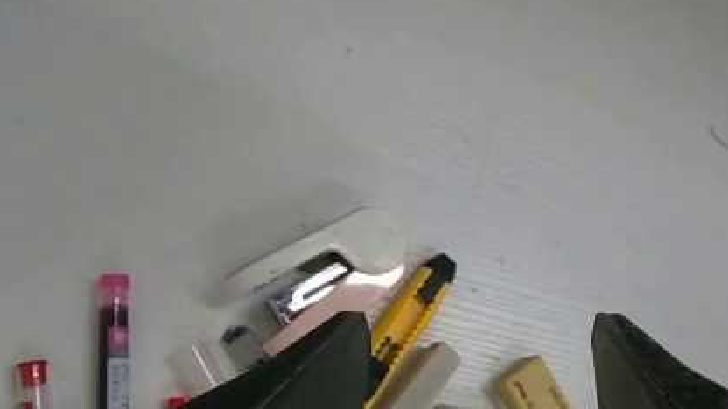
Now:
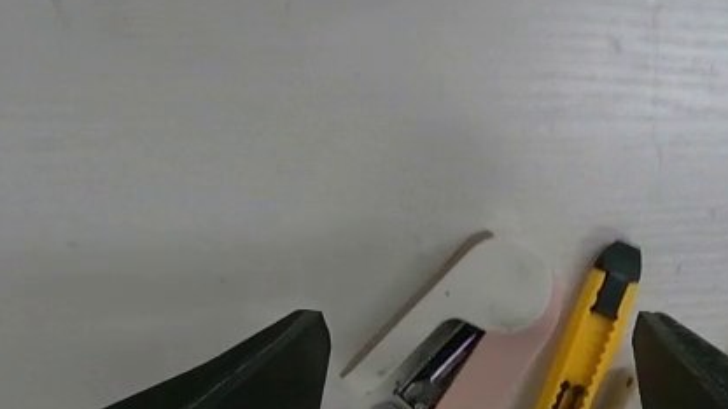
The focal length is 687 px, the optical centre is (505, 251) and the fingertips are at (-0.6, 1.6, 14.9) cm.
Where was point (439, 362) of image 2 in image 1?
[309, 284]
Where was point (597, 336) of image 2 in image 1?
[415, 313]
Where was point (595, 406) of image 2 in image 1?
[405, 360]
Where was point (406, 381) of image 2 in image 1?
[281, 292]
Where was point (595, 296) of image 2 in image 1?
[422, 283]
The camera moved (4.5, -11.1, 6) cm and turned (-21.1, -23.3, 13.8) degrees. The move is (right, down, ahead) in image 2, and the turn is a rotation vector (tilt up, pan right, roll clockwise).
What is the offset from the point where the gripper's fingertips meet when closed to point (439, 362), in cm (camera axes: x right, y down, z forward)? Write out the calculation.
Match in image 1: (309, 284)
Lens distortion: small
With the camera's turn undone = (309, 284) rotated by (21.1, 23.3, -13.8) degrees = (574, 38)
Shift in y = 38 − 362 = -324 px
Pixels from centre = 38 − 251 = -213 px
Depth = (focal length × move down − pixels from centre × move ahead) / shift = (687 × (-11.1) − (-213) × 6) / (-324) = (-7625.7 − (-1278)) / (-324) = -6347.7 / (-324) = 19.6 cm
Right of the camera = (x − centre x) × depth / focal length = (439 − 505) × 19.6 / 687 = -1.9 cm
Down from the camera = (y − centre y) × depth / focal length = (362 − 251) × 19.6 / 687 = 3.2 cm
From the fingertips = (right, down, depth) − fingertips = (-1.9, 3.2, 19.6) − (-0.6, 1.6, 14.9) = (-1.3, 1.6, 4.7) cm
Would the fingertips close on that exact spot? no
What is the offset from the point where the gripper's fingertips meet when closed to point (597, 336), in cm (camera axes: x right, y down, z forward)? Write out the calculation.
Match in image 1: (415, 313)
Lens distortion: small
With the camera's turn undone = (415, 313) rotated by (21.1, 23.3, -13.8) degrees = (688, 37)
Shift in y = 37 − 336 = -299 px
Pixels from centre = 37 − 251 = -214 px
Depth = (focal length × move down − pixels from centre × move ahead) / shift = (687 × (-11.1) − (-214) × 6) / (-299) = (-7625.7 − (-1284)) / (-299) = -6341.7 / (-299) = 21.2 cm
Right of the camera = (x − centre x) × depth / focal length = (597 − 505) × 21.2 / 687 = 2.8 cm
Down from the camera = (y − centre y) × depth / focal length = (336 − 251) × 21.2 / 687 = 2.6 cm
From the fingertips = (right, down, depth) − fingertips = (2.8, 2.6, 21.2) − (-0.6, 1.6, 14.9) = (3.4, 1.0, 6.3) cm
Would the fingertips close on that exact spot? no
